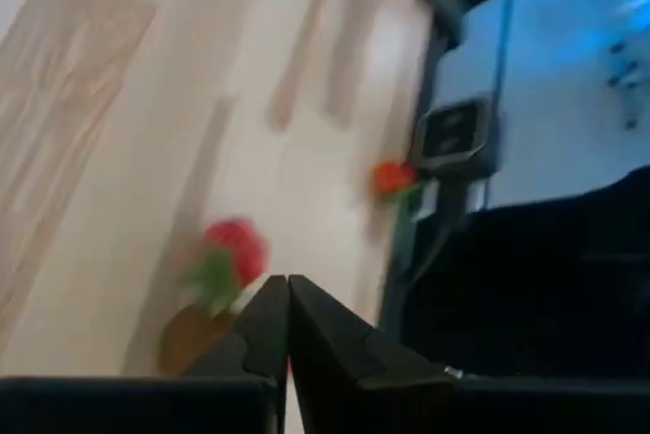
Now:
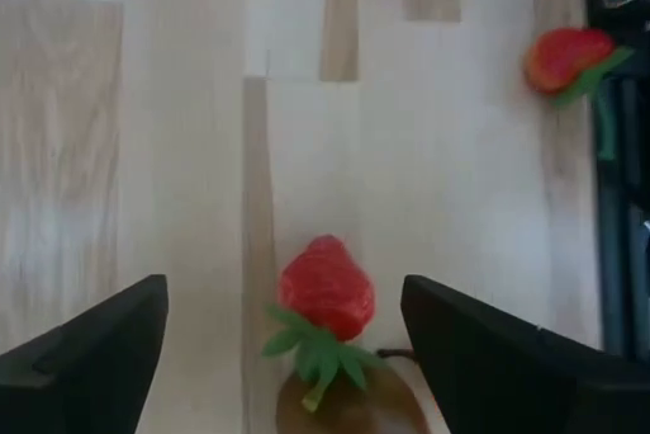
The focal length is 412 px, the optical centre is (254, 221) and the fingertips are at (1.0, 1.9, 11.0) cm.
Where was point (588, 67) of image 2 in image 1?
[401, 188]
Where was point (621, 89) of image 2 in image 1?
[411, 214]
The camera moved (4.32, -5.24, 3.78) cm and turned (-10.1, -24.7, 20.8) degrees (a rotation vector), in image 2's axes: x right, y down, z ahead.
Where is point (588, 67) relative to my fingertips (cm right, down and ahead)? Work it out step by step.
Same point in image 1: (401, 188)
Lens distortion: small
With the camera's turn undone = (401, 188) rotated by (10.1, 24.7, -20.8) degrees = (618, -18)
Shift in y = -18 - 67 = -85 px
Pixels from centre = -18 - 221 = -239 px
Depth = (focal length * move down - pixels from centre * move ahead) / shift = (412 * (-5.24) - (-239) * 3.78) / (-85) = (-2158.88 - (-903.42)) / (-85) = -1255.46 / (-85) = 14.8 cm
Right of the camera ~ 12.2 cm
Down from the camera ~ -5.6 cm
Offset = (right, down, depth) - fingertips = (12.2, -5.6, 14.8) - (1.0, 1.9, 11.0) = (11.2, -7.5, 3.8) cm
Between the fingers? no
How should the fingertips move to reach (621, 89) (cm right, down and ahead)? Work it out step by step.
Same point in image 1: (411, 214)
Lens distortion: small
With the camera's turn undone = (411, 214) rotated by (10.1, 24.7, -20.8) degrees = (646, 9)
Shift in y = 9 - 89 = -80 px
Pixels from centre = 9 - 221 = -212 px
Depth = (focal length * move down - pixels from centre * move ahead) / shift = (412 * (-5.24) - (-212) * 3.78) / (-80) = (-2158.88 - (-801.36)) / (-80) = -1357.52 / (-80) = 17.0 cm
Right of the camera ~ 15.4 cm
Down from the camera ~ -5.5 cm
Offset = (right, down, depth) - fingertips = (15.4, -5.5, 17.0) - (1.0, 1.9, 11.0) = (14.4, -7.4, 6.0) cm
Between the fingers? no
